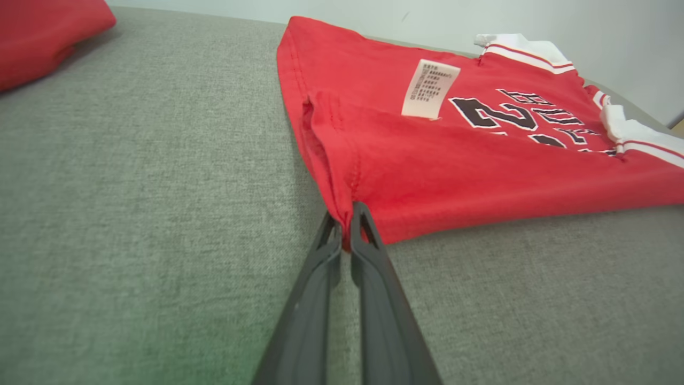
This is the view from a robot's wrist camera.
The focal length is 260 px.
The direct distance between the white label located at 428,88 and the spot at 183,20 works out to 23.9 centimetres.
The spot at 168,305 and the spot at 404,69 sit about 22.7 centimetres from each other.
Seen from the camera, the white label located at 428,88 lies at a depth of 15.2 centimetres.
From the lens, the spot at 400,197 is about 13.0 centimetres away.
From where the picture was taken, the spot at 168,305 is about 9.1 centimetres away.
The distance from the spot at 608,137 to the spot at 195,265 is 35.2 centimetres.
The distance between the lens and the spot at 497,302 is 11.9 centimetres.
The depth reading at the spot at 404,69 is 22.5 centimetres.
